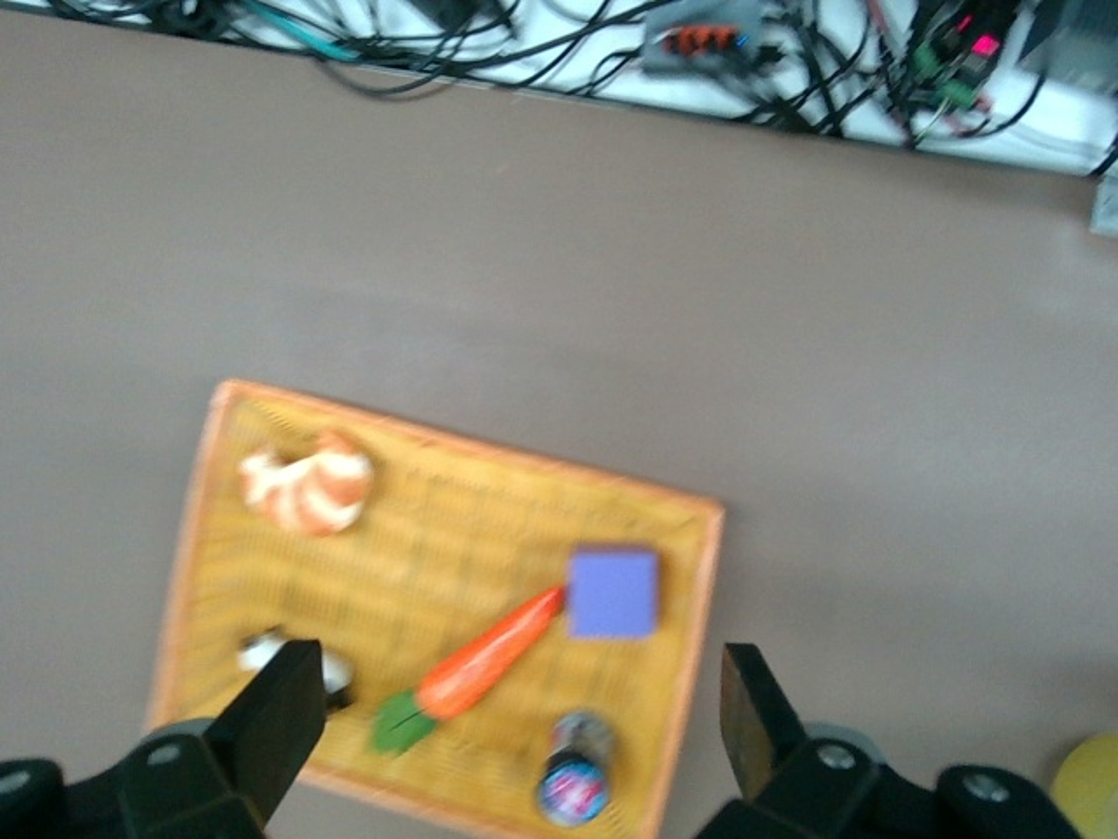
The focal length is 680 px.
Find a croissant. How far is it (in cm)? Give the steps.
Location: (311, 497)
Endpoints: (248, 504), (370, 470)
Span in the image = sqrt((370 - 248)**2 + (504 - 470)**2) = 127 px
Actual span ~ 10.3 cm
Distance from the camera = focal length * actual span / span in the image = 680 * 10.3 / 127 = 55.1 cm
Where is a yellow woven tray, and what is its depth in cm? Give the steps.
Location: (472, 525)
Endpoints: (178, 559), (691, 691)
Span in the image = sqrt((691 - 178)**2 + (691 - 559)**2) = 530 px
Actual span ~ 40.2 cm
Distance from the camera = focal length * actual span / span in the image = 680 * 40.2 / 530 = 51.6 cm
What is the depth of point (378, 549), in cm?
56.9
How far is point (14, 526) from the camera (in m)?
0.59
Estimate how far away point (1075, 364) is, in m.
0.54
